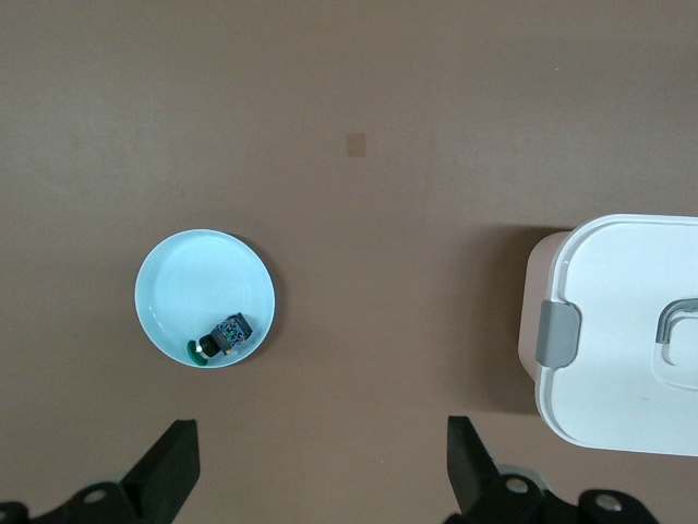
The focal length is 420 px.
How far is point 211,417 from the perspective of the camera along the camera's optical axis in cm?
59.1

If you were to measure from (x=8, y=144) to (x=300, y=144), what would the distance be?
385 mm

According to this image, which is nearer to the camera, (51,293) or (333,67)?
(333,67)

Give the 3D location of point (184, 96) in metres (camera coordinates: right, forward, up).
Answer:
(-0.213, 0.534, 0.216)

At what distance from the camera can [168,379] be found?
0.585 meters

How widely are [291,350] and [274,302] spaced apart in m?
0.075

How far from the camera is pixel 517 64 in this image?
20.40 inches

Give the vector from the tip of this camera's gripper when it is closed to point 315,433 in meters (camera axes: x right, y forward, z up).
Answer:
(-0.041, 0.426, -0.172)

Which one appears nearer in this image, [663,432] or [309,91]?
[663,432]

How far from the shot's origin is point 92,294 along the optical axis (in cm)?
57.2

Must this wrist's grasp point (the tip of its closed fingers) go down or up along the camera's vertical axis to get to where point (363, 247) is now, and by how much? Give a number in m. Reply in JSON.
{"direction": "up", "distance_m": 0.088}

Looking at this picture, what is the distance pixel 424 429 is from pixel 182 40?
1.969ft

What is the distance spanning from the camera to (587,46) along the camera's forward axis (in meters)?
0.513

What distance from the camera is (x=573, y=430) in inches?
16.50

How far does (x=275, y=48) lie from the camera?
1.717 feet

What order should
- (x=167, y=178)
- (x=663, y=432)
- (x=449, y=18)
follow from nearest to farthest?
(x=663, y=432) < (x=449, y=18) < (x=167, y=178)

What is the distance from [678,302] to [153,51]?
653 millimetres

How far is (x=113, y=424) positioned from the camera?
597mm

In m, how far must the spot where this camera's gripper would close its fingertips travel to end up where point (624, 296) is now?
0.360

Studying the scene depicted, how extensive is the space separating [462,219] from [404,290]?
11.9 cm

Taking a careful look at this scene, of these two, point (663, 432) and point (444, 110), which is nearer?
point (663, 432)

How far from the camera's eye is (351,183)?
0.543 metres

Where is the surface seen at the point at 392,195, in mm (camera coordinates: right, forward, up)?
(51, 543, 91)

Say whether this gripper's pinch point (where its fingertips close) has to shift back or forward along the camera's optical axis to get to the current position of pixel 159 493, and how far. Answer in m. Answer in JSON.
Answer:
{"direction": "back", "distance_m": 0.044}

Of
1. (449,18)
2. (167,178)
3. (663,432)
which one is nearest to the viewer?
(663,432)

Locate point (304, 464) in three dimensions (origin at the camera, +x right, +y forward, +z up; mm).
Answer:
(-67, 596, -280)

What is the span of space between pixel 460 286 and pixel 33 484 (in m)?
0.675
